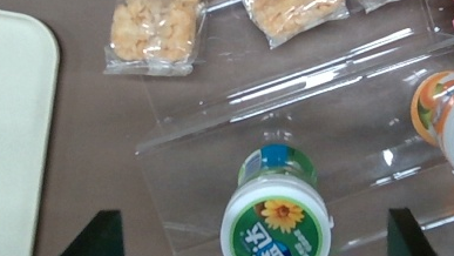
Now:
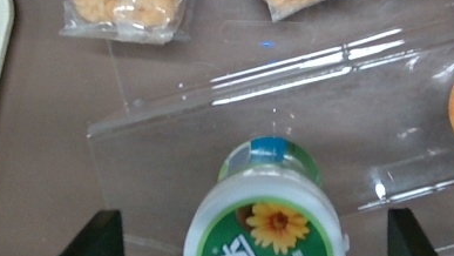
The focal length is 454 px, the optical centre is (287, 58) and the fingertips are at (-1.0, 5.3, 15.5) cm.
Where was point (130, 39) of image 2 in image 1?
[159, 73]
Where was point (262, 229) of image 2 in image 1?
[272, 217]
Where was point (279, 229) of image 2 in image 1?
[284, 216]
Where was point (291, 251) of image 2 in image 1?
[293, 231]
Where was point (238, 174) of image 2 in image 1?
[253, 180]
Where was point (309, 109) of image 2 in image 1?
[305, 118]
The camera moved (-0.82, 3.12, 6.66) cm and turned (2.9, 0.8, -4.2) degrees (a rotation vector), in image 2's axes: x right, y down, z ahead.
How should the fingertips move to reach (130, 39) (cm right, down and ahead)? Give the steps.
Same point in image 1: (159, 73)
Lens distortion: small
With the camera's turn undone = (159, 73) rotated by (-2.9, -0.8, 4.2) degrees = (150, 86)
Disparity in y = 86 - 39 = 47 px
Pixels from centre = 86 - 58 = 28 px
Depth = (focal length · move down - pixels from centre · move ahead) / disparity = (454 · 3.12 - 28 · 6.66) / 47 = (1416.48 - 186.48) / 47 = 1230 / 47 = 26.2 cm
Right of the camera = (x - centre x) · depth / focal length = (130 - 287) · 26.2 / 454 = -9.1 cm
Down from the camera = (y - centre y) · depth / focal length = (39 - 58) · 26.2 / 454 = -1.1 cm
Offset = (right, down, depth) - fingertips = (-9.1, -1.1, 26.2) - (-1.0, 5.3, 15.5) = (-8.1, -6.4, 10.7) cm
Between the fingers? no
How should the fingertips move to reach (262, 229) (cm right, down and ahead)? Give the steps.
Same point in image 1: (272, 217)
Lens distortion: small
With the camera's turn undone = (272, 217) rotated by (-2.9, -0.8, 4.2) degrees = (253, 242)
Disparity in y = 242 - 229 = 13 px
Pixels from centre = 242 - 58 = 184 px
Depth = (focal length · move down - pixels from centre · move ahead) / disparity = (454 · 3.12 - 184 · 6.66) / 13 = (1416.48 - 1225.44) / 13 = 191.04 / 13 = 14.7 cm
Right of the camera = (x - centre x) · depth / focal length = (262 - 287) · 14.7 / 454 = -0.8 cm
Down from the camera = (y - centre y) · depth / focal length = (229 - 58) · 14.7 / 454 = 5.5 cm
Offset = (right, down, depth) - fingertips = (-0.8, 5.5, 14.7) - (-1.0, 5.3, 15.5) = (0.2, 0.2, -0.8) cm
Between the fingers? yes
